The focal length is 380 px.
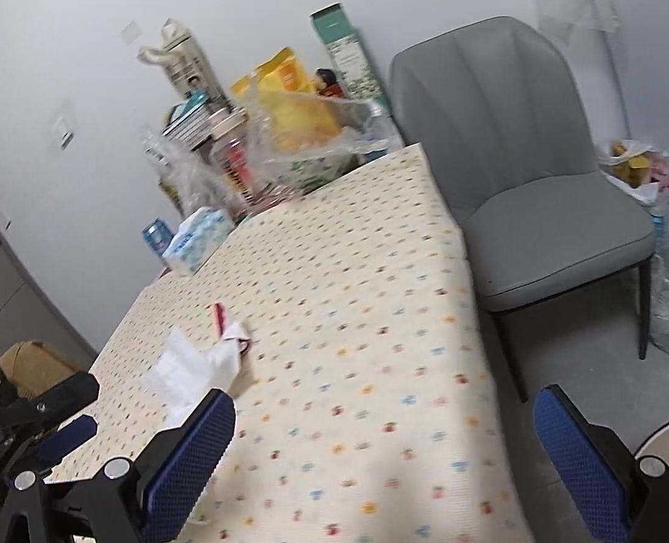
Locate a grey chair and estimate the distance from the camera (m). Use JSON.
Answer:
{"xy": [531, 167], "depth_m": 0.899}

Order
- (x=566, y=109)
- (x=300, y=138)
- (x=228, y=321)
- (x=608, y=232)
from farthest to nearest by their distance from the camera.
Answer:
(x=566, y=109)
(x=608, y=232)
(x=300, y=138)
(x=228, y=321)

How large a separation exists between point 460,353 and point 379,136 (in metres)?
0.38

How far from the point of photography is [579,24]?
745 mm

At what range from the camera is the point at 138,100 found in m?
1.06

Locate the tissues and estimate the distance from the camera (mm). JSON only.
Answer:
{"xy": [195, 370], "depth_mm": 306}

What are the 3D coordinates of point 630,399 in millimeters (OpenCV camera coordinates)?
(740, 328, 701)

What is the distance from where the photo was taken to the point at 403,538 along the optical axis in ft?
0.51

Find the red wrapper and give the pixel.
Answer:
(221, 318)

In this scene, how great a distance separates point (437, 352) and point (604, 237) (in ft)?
1.98

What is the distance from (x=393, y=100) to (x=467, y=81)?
20.4 centimetres

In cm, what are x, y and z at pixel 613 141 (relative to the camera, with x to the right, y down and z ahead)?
(88.1, -43.2, 92.1)

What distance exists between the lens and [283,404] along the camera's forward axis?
28.6 cm

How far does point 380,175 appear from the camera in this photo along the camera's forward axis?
1.919 feet

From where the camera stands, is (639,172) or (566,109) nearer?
(566,109)

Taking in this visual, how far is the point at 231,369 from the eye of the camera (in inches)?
13.13

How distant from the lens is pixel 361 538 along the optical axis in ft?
0.54

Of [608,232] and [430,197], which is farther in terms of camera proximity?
[608,232]

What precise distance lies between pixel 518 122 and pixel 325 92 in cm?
50.9

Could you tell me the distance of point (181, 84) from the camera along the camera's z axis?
954mm
